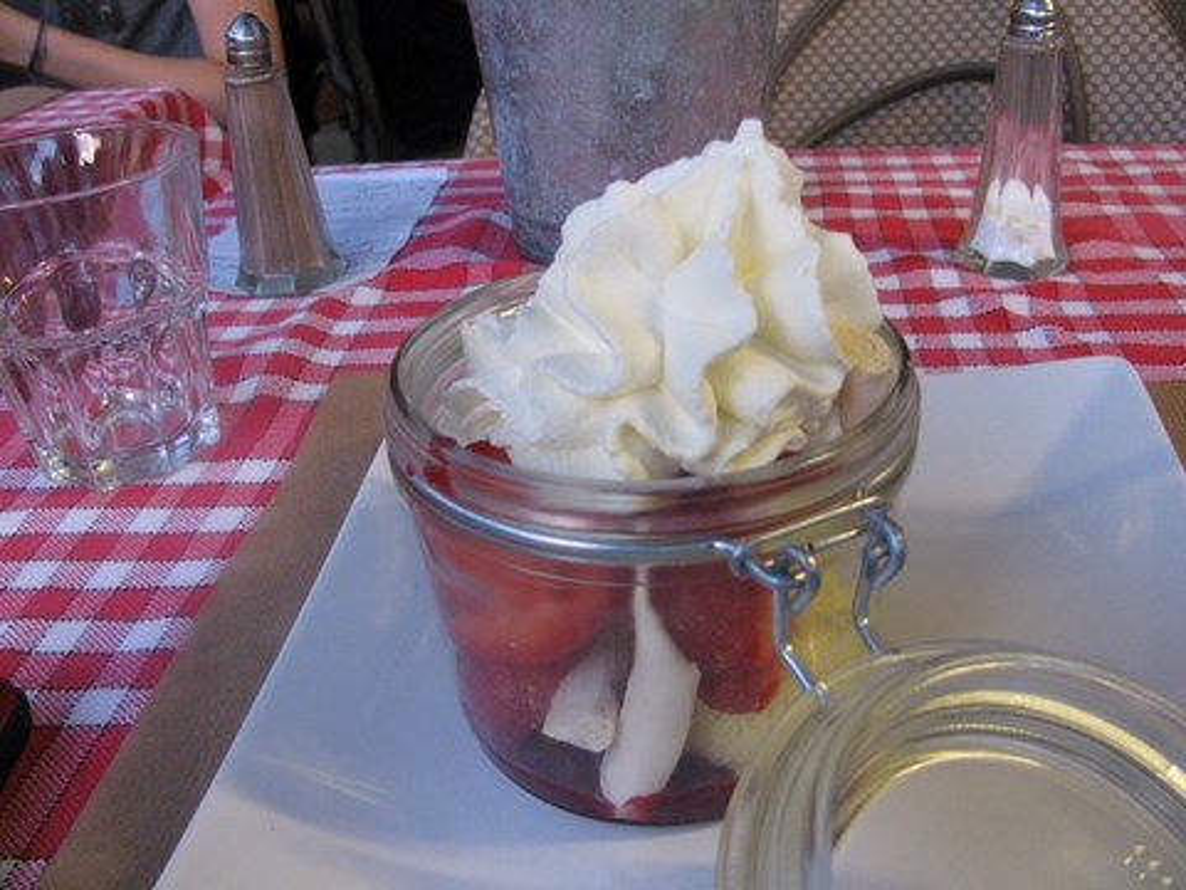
Measured from the camera, the dessert in jar at 658,483 is 12.6 in away.
For the salt shaker at 273,174 versus the sliced strawberry at 517,597, the deeper object is the salt shaker.
The camera sees the strawberry piece at 722,634 at a depth of 13.1 in.
Looking through the camera, the glass jar at 633,577 is about 12.9 in away.
A string stretched from the strawberry piece at 722,634 to the dessert in jar at 658,483 would measure 1.3 in.
